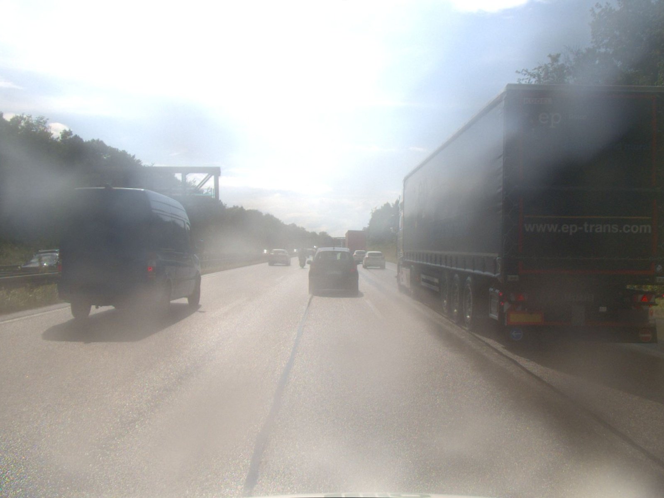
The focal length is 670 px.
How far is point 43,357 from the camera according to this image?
963 centimetres

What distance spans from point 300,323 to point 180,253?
3.51 metres

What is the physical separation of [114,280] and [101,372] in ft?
14.0

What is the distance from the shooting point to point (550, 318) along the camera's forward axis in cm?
997

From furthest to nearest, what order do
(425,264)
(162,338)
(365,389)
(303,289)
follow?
(303,289) → (425,264) → (162,338) → (365,389)

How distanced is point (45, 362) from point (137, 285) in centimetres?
360

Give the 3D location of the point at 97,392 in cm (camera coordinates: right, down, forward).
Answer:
(-246, 144, 707)

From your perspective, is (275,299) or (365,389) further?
(275,299)

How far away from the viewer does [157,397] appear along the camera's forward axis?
23.2 feet

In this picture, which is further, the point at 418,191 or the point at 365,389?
the point at 418,191

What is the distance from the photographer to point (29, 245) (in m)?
79.8

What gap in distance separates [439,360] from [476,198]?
389cm

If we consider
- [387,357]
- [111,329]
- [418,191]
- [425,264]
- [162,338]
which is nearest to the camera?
[387,357]

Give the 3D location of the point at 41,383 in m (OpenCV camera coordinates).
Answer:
(-3.31, 1.46, 7.68)

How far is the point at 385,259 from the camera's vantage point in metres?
56.0

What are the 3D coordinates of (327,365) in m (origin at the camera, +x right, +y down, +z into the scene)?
(-0.07, 1.53, 9.25)

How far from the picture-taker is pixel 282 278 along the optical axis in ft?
119

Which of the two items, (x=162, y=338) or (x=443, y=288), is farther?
(x=443, y=288)

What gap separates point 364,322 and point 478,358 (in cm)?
483

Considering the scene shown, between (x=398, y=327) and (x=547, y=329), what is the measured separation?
165 inches

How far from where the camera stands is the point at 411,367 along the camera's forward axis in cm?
894

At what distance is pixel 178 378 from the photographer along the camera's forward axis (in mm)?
8072

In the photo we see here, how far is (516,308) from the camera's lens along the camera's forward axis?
10181mm
